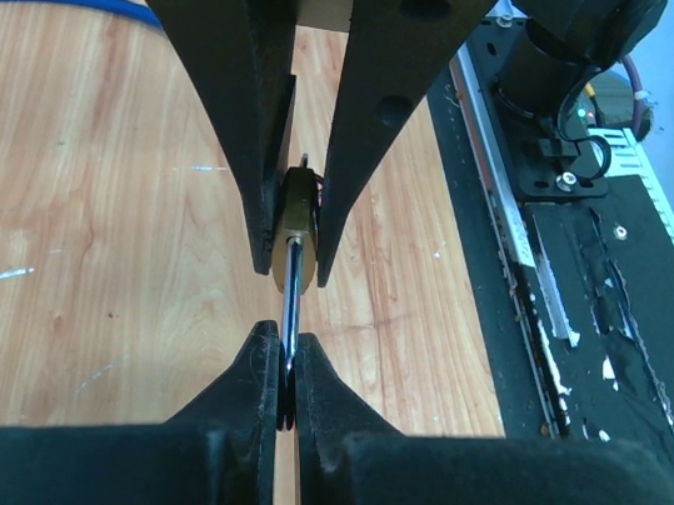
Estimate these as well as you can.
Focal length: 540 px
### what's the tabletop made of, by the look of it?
Wood or wood-effect laminate

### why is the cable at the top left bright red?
It isn't red, the cable at the top left is blue.

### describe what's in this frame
Two dark grippers hold opposite ends of a small brass-coloured object with a shiny silver bar, above a light wood-grain table with black robot hardware at the right.

### Is the shackle at <289, 295> nearer the camera than pixel <512, 145>, or is it the reverse?
The shackle at <289, 295>.

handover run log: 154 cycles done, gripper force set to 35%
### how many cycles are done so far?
154 cycles are done.

